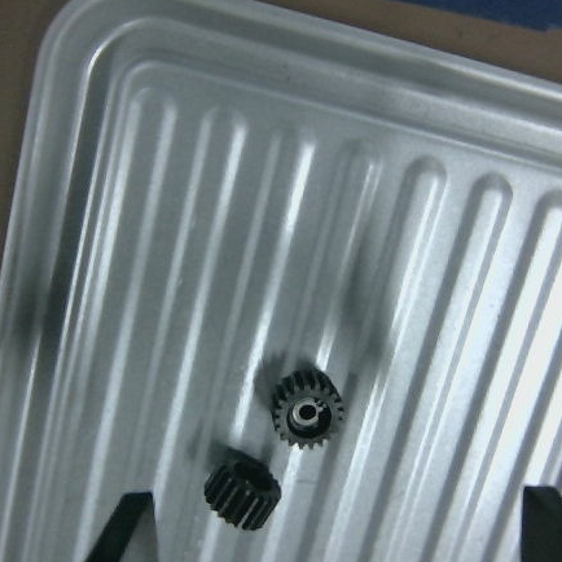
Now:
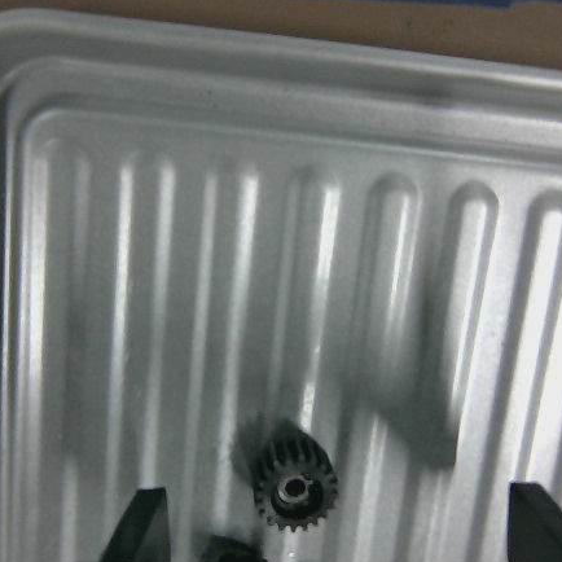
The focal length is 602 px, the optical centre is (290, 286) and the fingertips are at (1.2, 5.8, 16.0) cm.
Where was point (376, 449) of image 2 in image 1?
[378, 391]
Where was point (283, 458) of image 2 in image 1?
[302, 384]
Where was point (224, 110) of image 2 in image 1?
[296, 83]
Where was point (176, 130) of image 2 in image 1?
[253, 94]
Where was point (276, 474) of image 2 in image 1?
[294, 396]
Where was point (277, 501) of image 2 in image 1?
[291, 421]
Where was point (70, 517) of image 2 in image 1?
[109, 414]
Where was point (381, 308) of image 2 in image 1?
[401, 270]
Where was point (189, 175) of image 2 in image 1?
[258, 134]
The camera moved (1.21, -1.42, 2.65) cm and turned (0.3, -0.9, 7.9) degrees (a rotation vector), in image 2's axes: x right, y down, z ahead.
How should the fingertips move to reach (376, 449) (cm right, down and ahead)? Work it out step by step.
Match in image 1: (378, 391)
Lens distortion: small
Without the rotation = (378, 391) rotated by (-0.3, 0.9, -7.9) degrees = (402, 381)
Disparity in y = 381 - 449 = -68 px
Pixels from centre = 381 - 286 = 95 px
Depth = (focal length × move down - pixels from centre × move ahead) / disparity = (602 × (-1.42) - 95 × 2.65) / (-68) = (-854.84 - 251.75) / (-68) = -1106.59 / (-68) = 16.3 cm
Right of the camera = (x - centre x) × depth / focal length = (376 - 290) × 16.3 / 602 = 2.3 cm
Down from the camera = (y - centre y) × depth / focal length = (449 - 286) × 16.3 / 602 = 4.4 cm
Offset = (right, down, depth) - fingertips = (2.3, 4.4, 16.3) - (1.2, 5.8, 16.0) = (1.1, -1.4, 0.3) cm
Between the fingers? maybe
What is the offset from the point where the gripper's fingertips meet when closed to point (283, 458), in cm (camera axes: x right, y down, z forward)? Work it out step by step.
Match in image 1: (302, 384)
Lens distortion: small
Without the rotation = (302, 384) rotated by (-0.3, 0.9, -7.9) degrees = (325, 384)
Disparity in y = 384 - 458 = -74 px
Pixels from centre = 384 - 286 = 98 px
Depth = (focal length × move down - pixels from centre × move ahead) / disparity = (602 × (-1.42) - 98 × 2.65) / (-74) = (-854.84 - 259.7) / (-74) = -1114.54 / (-74) = 15.1 cm
Right of the camera = (x - centre x) × depth / focal length = (283 - 290) × 15.1 / 602 = -0.2 cm
Down from the camera = (y - centre y) × depth / focal length = (458 - 286) × 15.1 / 602 = 4.3 cm
Offset = (right, down, depth) - fingertips = (-0.2, 4.3, 15.1) - (1.2, 5.8, 16.0) = (-1.4, -1.5, -0.9) cm
Between the fingers? maybe
